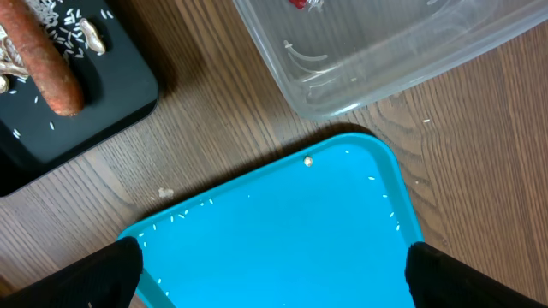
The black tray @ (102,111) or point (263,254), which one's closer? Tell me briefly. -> Depth-wise, of point (263,254) and the black tray @ (102,111), the nearer is the black tray @ (102,111).
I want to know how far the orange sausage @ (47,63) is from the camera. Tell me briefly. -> Measured from the camera, the orange sausage @ (47,63) is 213 mm away.
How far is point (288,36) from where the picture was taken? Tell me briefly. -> Looking through the camera, point (288,36) is about 233 mm away.
